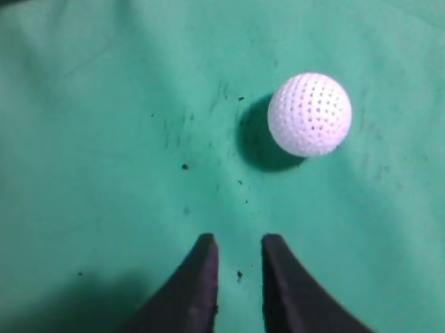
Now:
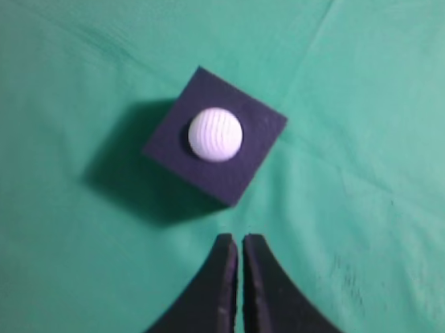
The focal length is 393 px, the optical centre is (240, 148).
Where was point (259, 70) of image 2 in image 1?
out of view
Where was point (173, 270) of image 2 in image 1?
out of view
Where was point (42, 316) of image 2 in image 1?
out of view
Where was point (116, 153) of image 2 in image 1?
out of view
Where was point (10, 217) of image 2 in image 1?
out of view
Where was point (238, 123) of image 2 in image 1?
out of view
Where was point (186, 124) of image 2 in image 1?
out of view
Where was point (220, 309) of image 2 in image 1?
on the gripper
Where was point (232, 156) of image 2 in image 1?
out of view
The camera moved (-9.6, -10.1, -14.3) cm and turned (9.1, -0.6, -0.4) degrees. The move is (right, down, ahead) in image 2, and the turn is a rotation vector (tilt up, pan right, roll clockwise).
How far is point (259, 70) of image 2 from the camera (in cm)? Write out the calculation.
Same point in image 1: out of view, so can't triangulate
Estimated depth ≈ 39.0 cm
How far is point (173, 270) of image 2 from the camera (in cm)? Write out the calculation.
Same point in image 1: out of view, so can't triangulate
Estimated depth ≈ 36.7 cm
